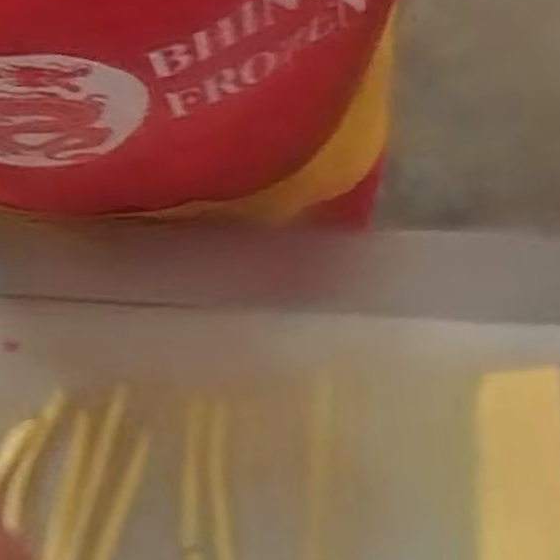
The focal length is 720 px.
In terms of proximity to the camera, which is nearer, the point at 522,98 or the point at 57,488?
the point at 57,488

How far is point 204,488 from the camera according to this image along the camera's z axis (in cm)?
38.1

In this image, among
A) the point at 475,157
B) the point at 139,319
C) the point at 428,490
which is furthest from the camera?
the point at 475,157

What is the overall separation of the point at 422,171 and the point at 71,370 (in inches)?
39.80

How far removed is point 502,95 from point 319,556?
1.191 metres

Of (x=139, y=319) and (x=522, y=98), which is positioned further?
(x=522, y=98)

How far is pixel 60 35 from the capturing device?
234mm

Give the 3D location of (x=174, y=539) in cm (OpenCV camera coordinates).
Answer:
(-5.5, 13.9, 37.8)

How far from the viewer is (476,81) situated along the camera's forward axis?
137.0 centimetres

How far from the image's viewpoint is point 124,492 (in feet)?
1.276

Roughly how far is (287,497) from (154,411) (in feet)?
0.285

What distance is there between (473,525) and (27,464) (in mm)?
241

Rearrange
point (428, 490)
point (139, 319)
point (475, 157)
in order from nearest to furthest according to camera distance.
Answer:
point (428, 490)
point (139, 319)
point (475, 157)

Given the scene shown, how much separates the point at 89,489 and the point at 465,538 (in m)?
0.203

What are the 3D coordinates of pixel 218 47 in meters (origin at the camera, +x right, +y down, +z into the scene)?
(-0.021, -0.084, 0.273)

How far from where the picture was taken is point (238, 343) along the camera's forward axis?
39.9 centimetres

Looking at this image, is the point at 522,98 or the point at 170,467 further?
the point at 522,98

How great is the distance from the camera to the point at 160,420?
1.295 ft

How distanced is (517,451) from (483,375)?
0.144 feet

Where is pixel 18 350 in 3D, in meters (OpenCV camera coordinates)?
(-0.147, 0.042, 0.424)

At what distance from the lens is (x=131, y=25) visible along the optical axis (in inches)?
9.35

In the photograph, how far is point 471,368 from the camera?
375 mm

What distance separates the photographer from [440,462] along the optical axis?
14.65 inches
